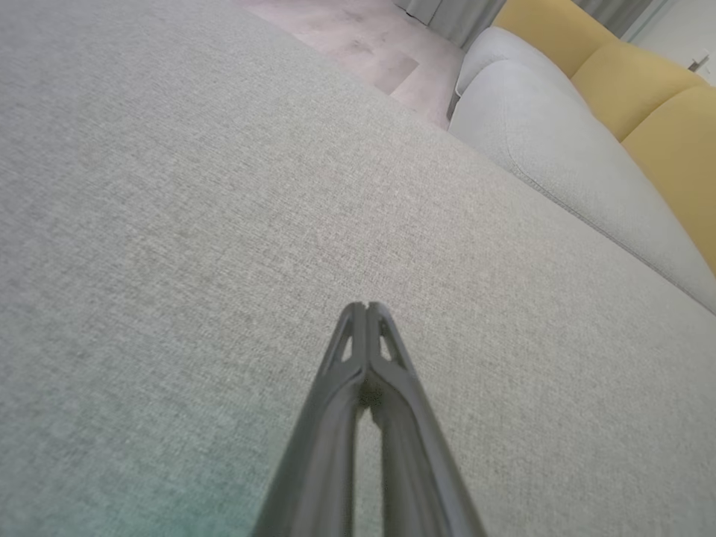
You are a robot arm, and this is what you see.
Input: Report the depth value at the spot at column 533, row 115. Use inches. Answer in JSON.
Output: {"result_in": 30.9}
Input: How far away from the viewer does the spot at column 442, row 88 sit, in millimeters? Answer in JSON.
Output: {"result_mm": 2001}
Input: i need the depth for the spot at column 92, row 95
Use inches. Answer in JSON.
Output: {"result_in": 6.9}
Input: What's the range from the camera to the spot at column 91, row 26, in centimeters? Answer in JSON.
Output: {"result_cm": 22.1}
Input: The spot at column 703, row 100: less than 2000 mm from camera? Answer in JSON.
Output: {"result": true}
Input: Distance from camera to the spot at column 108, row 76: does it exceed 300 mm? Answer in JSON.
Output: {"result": false}
